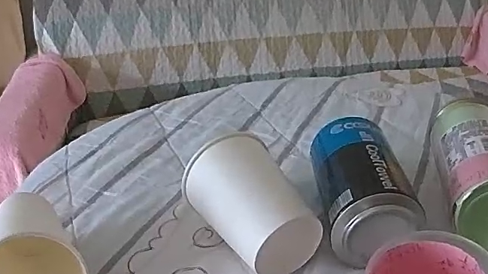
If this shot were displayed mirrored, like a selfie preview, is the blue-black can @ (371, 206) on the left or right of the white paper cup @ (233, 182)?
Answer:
left
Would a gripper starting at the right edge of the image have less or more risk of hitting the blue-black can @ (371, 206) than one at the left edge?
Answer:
more
